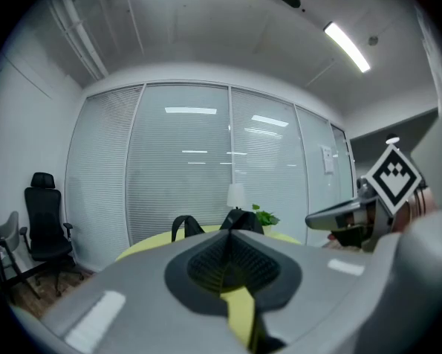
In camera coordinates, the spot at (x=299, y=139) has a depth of 1.41 m.
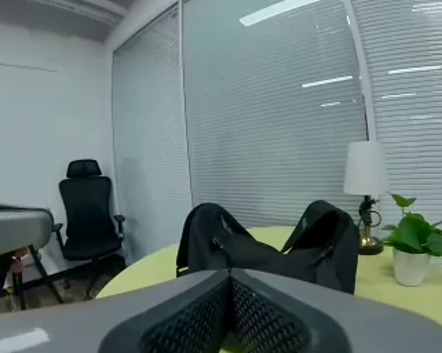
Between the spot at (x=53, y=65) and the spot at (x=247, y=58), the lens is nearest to the spot at (x=247, y=58).
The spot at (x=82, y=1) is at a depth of 1.45 m.
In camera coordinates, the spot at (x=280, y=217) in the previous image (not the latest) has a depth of 1.20 m.
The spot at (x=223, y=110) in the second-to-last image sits 1.20 m from the camera.
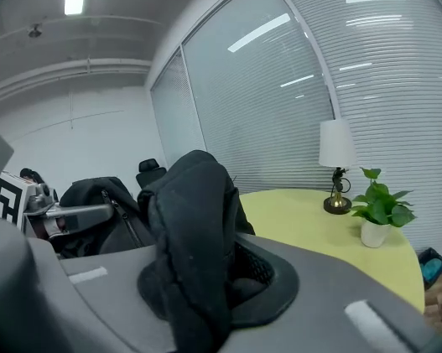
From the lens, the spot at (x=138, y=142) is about 1.87 m away.
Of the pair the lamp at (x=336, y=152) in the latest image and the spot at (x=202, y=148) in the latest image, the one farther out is the spot at (x=202, y=148) in the latest image.
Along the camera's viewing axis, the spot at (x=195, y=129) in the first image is 1.12 m out.
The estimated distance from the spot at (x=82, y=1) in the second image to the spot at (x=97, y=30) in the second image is 0.54 m.
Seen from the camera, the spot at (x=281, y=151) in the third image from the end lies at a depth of 1.30 m.
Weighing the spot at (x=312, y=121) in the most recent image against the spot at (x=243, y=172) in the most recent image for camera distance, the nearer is the spot at (x=312, y=121) in the most recent image.
